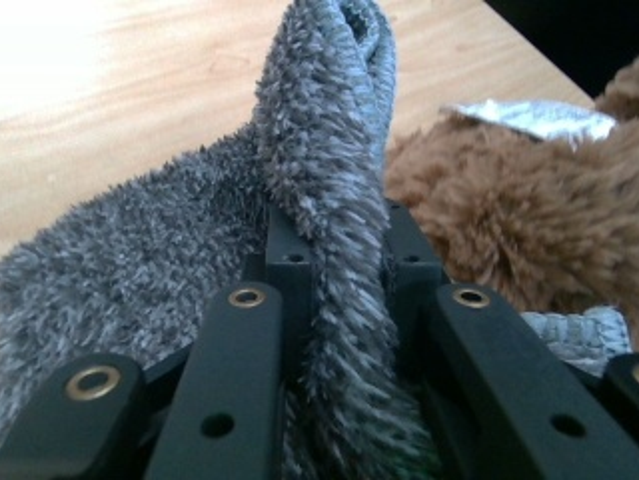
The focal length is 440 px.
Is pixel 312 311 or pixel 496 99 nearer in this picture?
pixel 312 311

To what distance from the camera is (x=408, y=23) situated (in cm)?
38.2

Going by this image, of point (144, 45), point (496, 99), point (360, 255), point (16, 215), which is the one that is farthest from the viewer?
point (496, 99)

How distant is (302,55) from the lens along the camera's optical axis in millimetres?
114

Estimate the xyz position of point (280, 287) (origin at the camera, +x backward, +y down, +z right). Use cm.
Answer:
(-8.5, 0.9, -0.8)

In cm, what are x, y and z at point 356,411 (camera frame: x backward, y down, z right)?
(-7.7, 3.0, 0.7)

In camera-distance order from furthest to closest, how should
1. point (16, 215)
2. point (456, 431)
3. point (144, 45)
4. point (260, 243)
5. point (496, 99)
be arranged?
1. point (496, 99)
2. point (144, 45)
3. point (16, 215)
4. point (260, 243)
5. point (456, 431)

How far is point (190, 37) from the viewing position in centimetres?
27.7

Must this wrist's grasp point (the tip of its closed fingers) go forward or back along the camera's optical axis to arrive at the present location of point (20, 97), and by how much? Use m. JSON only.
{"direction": "forward", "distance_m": 0.104}

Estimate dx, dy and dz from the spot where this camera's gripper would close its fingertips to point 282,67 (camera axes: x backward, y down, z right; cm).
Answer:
(-1.1, -4.3, -1.2)

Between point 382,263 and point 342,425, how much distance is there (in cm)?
3.2

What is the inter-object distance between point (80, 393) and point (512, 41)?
0.49 meters

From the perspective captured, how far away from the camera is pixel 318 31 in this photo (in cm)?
11.5

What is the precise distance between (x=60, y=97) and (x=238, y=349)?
0.22 metres

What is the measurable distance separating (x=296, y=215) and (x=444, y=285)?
0.04 meters

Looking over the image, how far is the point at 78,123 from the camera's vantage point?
21.7 cm

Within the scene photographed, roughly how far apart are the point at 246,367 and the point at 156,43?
262 millimetres

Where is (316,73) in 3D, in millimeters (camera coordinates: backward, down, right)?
(-109, -42, -1)

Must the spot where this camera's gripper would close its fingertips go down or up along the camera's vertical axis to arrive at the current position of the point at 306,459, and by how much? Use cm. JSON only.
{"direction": "down", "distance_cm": 4.6}

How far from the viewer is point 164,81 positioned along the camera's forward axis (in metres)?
0.25

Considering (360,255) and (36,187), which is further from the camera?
(36,187)

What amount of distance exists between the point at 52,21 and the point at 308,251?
25.0 centimetres

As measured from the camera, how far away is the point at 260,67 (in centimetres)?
28.6

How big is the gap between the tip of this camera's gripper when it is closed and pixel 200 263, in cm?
4.3

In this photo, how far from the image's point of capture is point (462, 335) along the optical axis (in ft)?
0.22

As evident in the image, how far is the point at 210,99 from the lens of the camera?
0.842 ft
